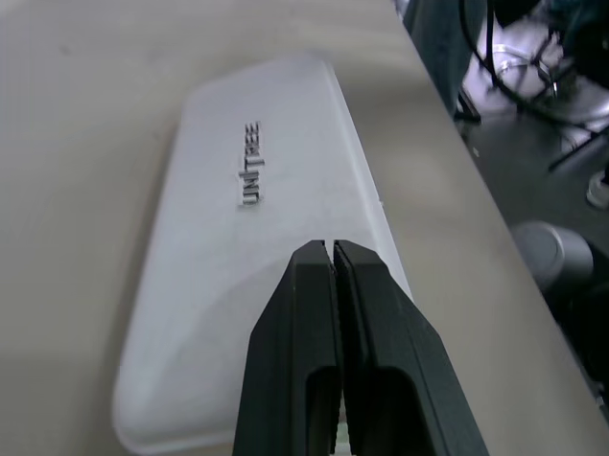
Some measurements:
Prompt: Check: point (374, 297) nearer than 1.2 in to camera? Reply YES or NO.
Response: NO

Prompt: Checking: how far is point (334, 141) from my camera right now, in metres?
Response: Roughly 0.141 m.

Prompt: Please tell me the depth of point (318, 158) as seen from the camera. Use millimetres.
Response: Estimated at 136 mm.

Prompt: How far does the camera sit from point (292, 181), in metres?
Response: Roughly 0.131 m from the viewpoint.

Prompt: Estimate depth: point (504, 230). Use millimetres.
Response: Approximately 217 mm.

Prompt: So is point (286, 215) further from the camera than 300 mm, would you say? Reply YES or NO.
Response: NO

